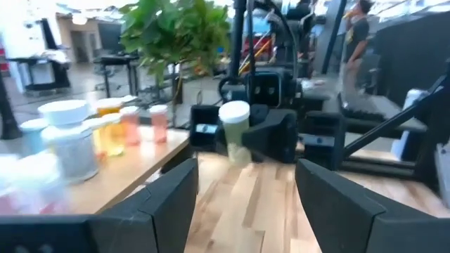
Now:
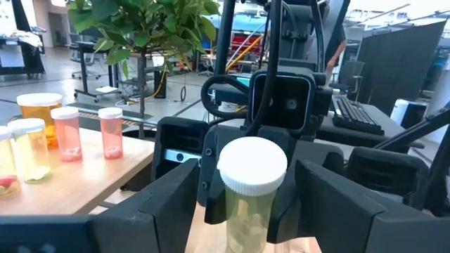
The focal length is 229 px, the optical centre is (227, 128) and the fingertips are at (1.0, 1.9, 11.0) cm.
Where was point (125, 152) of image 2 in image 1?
[168, 139]
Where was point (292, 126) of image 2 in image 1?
[273, 104]
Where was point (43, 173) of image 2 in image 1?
[119, 151]
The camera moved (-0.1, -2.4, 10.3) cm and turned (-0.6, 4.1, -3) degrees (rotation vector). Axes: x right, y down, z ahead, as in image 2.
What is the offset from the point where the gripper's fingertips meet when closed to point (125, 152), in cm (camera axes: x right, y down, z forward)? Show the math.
In image 1: (168, 139)
Lens distortion: small
Without the rotation = (168, 139) rotated by (0.6, -4.1, 3) degrees = (150, 133)
Shift in x = 150 - 125 = 25 px
Pixels from centre = 150 - 227 = -77 px
Depth = (focal length × move right - pixels from centre × move ahead) / shift = (229 × (-0.1) - (-77) × 10.3) / 25 = (-22.9 - (-793.1)) / 25 = 770.2 / 25 = 30.8 cm
Right of the camera = (x - centre x) × depth / focal length = (125 - 227) × 30.8 / 229 = -13.7 cm
Down from the camera = (y - centre y) × depth / focal length = (152 - 128) × 30.8 / 229 = 3.2 cm
Offset = (right, down, depth) - fingertips = (-13.7, 3.2, 30.8) - (1.0, 1.9, 11.0) = (-14.7, 1.3, 19.8) cm
Between the fingers? no
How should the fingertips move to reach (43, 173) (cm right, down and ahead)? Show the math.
In image 1: (119, 151)
Lens distortion: small
Without the rotation = (119, 151) rotated by (0.6, -4.1, 3) degrees = (97, 143)
Shift in x = 97 - 43 = 54 px
Pixels from centre = 97 - 227 = -130 px
Depth = (focal length × move right - pixels from centre × move ahead) / shift = (229 × (-0.1) - (-130) × 10.3) / 54 = (-22.9 - (-1339)) / 54 = 1316.1 / 54 = 24.4 cm
Right of the camera ≈ -19.9 cm
Down from the camera ≈ 4.9 cm
Offset = (right, down, depth) - fingertips = (-19.9, 4.9, 24.4) - (1.0, 1.9, 11.0) = (-20.9, 3.0, 13.4) cm
Between the fingers? no
